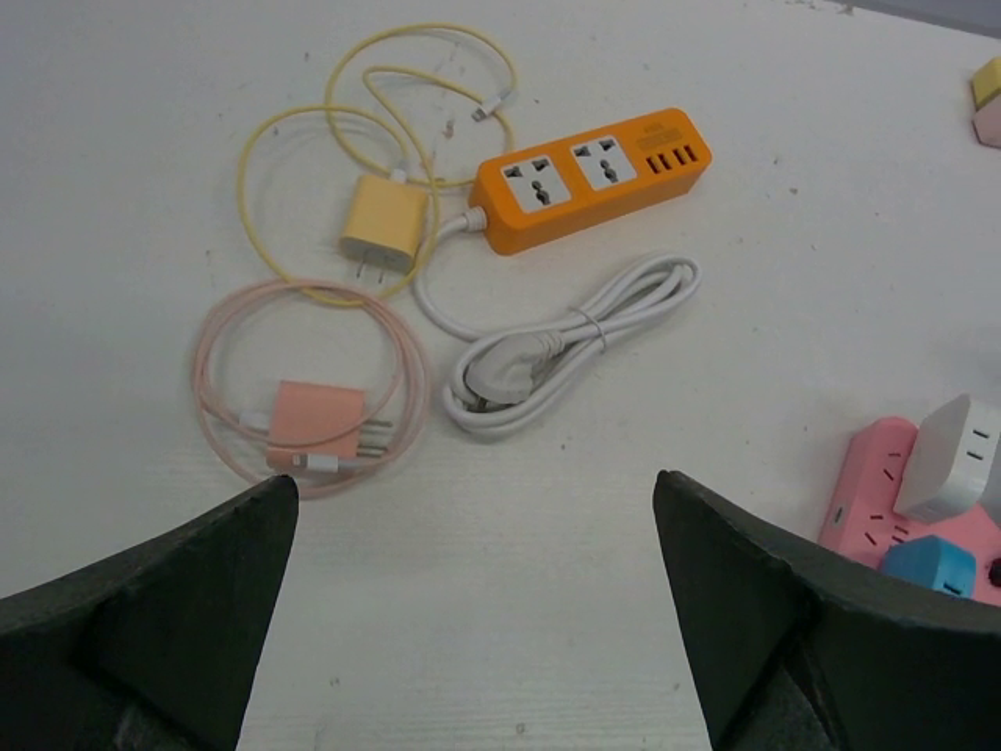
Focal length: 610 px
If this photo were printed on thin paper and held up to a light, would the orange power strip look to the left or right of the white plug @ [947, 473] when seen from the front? left
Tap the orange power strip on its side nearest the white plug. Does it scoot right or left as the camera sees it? left
